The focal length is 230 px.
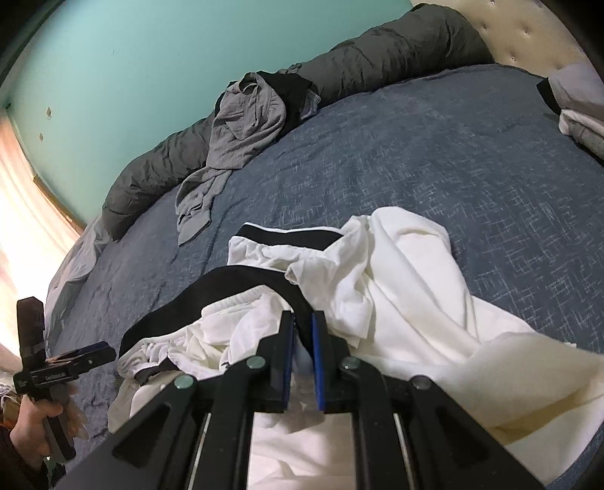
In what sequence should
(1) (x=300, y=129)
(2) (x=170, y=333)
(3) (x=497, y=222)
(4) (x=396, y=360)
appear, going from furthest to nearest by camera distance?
(1) (x=300, y=129) > (2) (x=170, y=333) > (3) (x=497, y=222) > (4) (x=396, y=360)

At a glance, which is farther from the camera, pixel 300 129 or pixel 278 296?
pixel 300 129

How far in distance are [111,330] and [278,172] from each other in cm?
47.2

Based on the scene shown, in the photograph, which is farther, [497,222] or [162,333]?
[162,333]

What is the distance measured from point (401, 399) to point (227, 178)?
0.583 m

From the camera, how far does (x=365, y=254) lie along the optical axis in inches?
6.16

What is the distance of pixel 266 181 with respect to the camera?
1.320ft

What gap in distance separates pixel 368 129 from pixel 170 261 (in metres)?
0.438

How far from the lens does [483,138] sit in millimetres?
209

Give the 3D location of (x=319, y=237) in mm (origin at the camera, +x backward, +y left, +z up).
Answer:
(-176, -14, 17)

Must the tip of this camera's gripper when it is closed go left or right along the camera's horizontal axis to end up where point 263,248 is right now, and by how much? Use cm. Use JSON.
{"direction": "left", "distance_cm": 3.3}

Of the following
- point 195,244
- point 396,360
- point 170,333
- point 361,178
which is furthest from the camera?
point 195,244

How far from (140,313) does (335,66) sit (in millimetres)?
798

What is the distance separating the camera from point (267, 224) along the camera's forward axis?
0.298 m

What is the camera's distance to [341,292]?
0.141 metres

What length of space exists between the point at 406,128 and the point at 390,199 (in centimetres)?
19.7

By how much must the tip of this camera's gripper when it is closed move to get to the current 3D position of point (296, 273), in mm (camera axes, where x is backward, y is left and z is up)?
(-11, 4, 28)

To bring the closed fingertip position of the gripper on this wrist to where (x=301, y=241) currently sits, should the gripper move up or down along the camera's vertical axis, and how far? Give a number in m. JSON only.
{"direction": "up", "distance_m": 0.051}

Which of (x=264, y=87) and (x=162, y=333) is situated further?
(x=264, y=87)

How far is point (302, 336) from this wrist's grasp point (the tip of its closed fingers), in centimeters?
1.7

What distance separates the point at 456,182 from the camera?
190 mm

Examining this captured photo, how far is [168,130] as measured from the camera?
3.122 ft

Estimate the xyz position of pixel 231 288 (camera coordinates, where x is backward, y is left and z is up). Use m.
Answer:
(-0.184, 0.057, -0.024)

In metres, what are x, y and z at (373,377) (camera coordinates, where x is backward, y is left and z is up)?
(-0.069, -0.025, -0.040)

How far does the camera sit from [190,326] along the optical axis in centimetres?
21.6

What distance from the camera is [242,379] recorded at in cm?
6.8

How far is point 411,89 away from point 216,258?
0.609 metres
